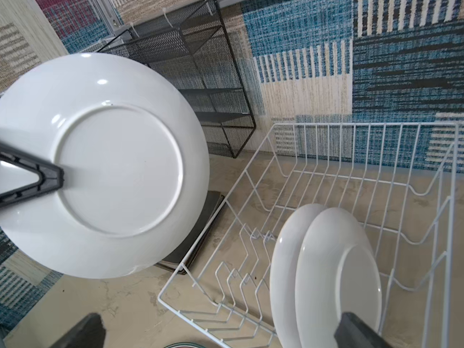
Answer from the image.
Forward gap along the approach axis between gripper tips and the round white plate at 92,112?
145 millimeters
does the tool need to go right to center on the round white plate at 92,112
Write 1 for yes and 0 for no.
0
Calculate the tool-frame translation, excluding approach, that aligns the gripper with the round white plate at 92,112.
103 millimeters to the left; 53 millimeters up
